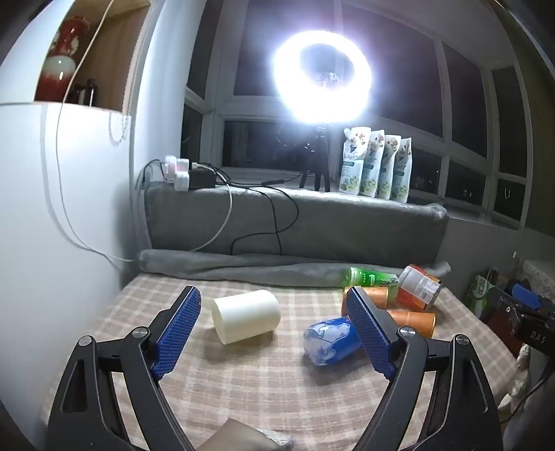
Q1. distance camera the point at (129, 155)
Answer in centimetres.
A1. It's about 42.9 cm away.

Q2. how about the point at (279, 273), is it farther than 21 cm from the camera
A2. Yes

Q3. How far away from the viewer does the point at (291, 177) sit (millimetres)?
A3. Its depth is about 1214 mm.

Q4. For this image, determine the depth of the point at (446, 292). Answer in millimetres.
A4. Roughly 417 mm from the viewpoint.

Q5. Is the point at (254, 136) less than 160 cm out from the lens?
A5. Yes

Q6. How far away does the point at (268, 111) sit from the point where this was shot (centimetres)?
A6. About 106.3 cm.

